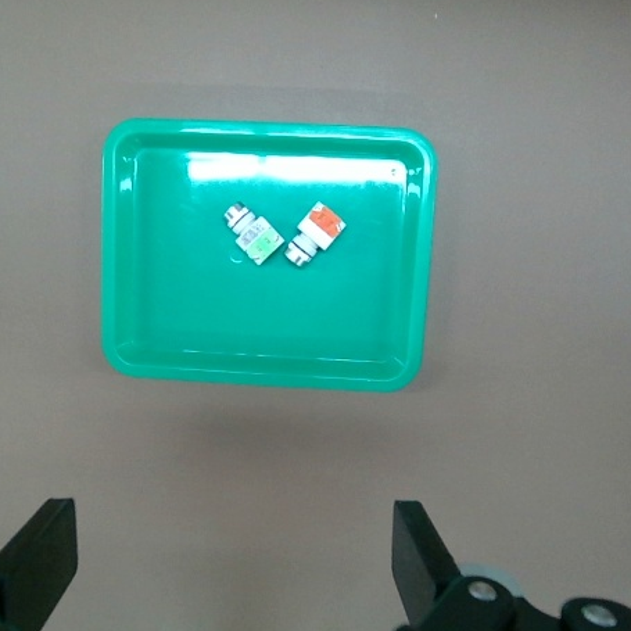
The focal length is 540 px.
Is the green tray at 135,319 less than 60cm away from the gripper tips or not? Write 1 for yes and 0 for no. 1
